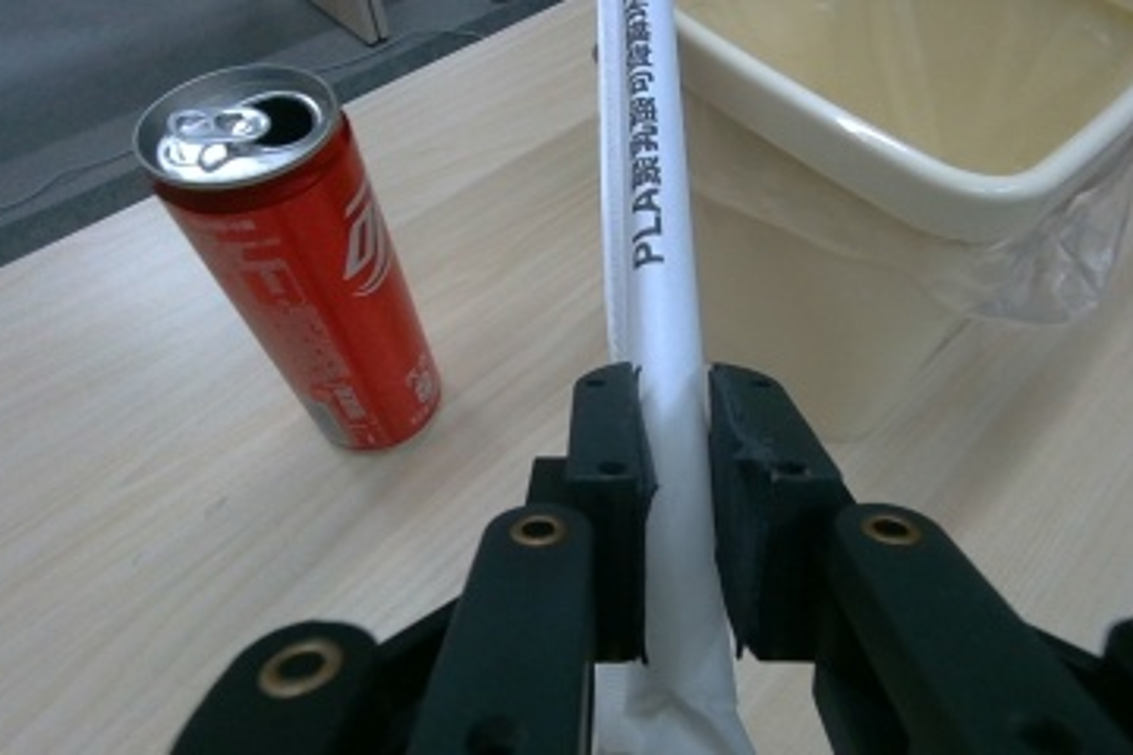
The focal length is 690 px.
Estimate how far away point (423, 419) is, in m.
0.293
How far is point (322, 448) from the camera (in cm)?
29.5
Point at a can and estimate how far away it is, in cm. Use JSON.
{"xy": [247, 149], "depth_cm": 18.5}
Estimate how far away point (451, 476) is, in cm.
28.9
